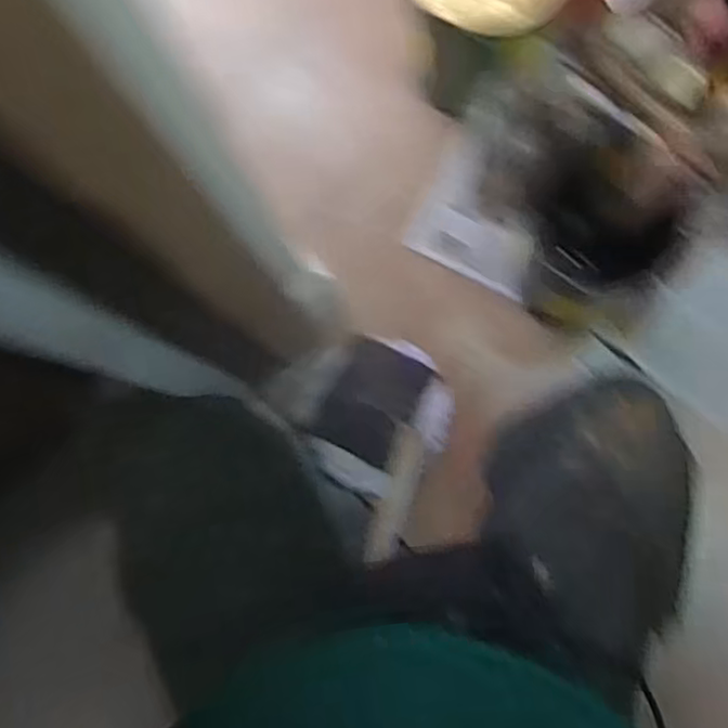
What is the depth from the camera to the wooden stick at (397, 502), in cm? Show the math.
Edge pixels: (416, 431), (374, 563)
True size across the line of sight ≈ 16.8 cm
Size in the image = √((416 − 374)² + (563 − 431)²) = 139 px
Focal length ≈ 730 px
Depth = focal length × true size / size in the image = 730 × 16.8 / 139 = 88.2 cm
